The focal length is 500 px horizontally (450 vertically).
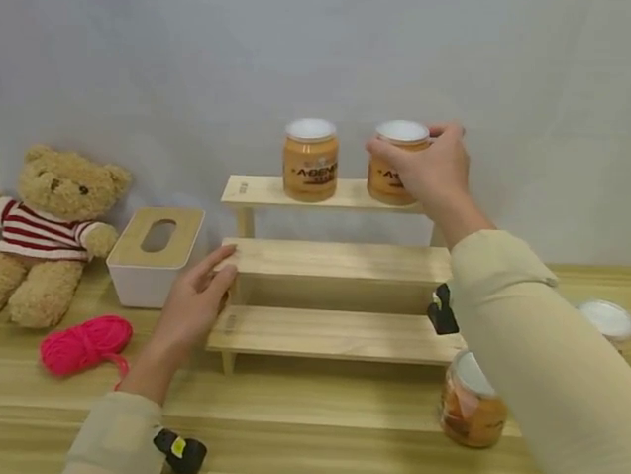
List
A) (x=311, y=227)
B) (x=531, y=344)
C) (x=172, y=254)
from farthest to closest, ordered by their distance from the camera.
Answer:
(x=311, y=227)
(x=172, y=254)
(x=531, y=344)

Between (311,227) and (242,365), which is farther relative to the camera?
(311,227)

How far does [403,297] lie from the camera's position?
67.7 cm

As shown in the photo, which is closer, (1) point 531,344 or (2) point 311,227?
(1) point 531,344

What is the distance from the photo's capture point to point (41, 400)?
56.1 centimetres

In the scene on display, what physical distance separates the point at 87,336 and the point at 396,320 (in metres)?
0.36

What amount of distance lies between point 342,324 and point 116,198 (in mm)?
379

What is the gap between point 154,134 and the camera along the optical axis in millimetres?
722

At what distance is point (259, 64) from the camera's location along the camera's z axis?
672 mm

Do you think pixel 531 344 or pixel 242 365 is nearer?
pixel 531 344

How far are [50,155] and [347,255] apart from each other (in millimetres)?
434

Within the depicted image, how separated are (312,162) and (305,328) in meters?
0.21

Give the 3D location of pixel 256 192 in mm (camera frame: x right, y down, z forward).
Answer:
(-73, -60, 613)

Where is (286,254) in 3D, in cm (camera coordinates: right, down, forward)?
(-3.5, 2.2, 59.8)

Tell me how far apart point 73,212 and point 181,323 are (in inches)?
11.74

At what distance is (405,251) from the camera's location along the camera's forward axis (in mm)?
624

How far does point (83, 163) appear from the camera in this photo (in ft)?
2.24

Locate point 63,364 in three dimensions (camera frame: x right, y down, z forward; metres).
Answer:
(-0.285, 0.159, 0.571)

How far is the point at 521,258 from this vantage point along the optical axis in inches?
15.70

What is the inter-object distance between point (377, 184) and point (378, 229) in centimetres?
19.4

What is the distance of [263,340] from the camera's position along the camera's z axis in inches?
22.37

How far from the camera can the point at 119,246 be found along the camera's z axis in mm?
648

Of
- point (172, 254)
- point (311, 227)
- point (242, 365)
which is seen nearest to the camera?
point (242, 365)
